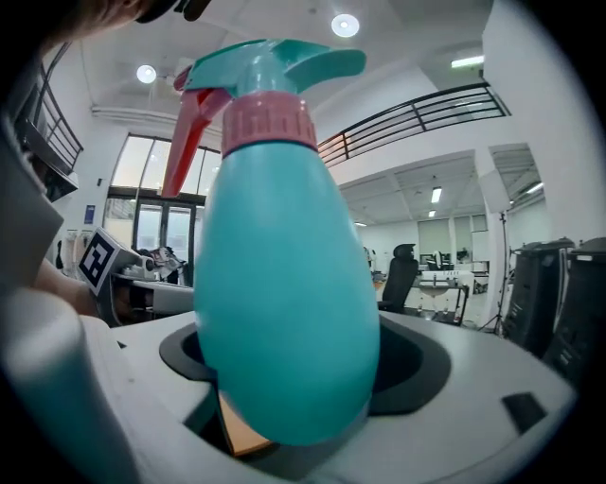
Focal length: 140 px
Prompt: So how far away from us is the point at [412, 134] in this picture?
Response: 1.60 meters

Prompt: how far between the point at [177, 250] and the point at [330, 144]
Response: 4.50 meters

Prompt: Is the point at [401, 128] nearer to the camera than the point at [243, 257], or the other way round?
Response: The point at [243, 257]

